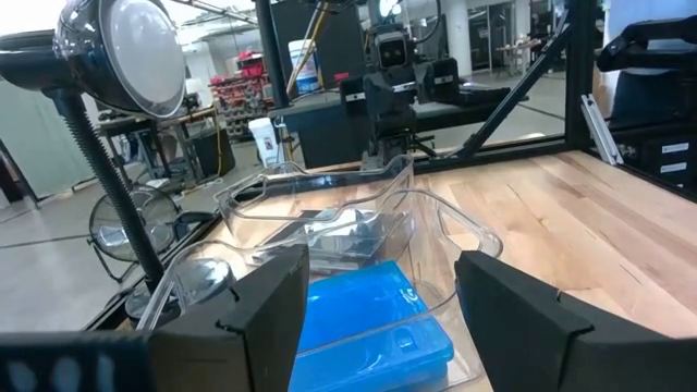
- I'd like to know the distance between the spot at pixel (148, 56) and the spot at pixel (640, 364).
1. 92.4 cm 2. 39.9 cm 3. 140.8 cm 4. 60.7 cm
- 2
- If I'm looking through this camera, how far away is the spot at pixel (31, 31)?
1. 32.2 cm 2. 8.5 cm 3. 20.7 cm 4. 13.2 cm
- 1
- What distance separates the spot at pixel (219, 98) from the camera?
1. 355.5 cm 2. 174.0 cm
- 1
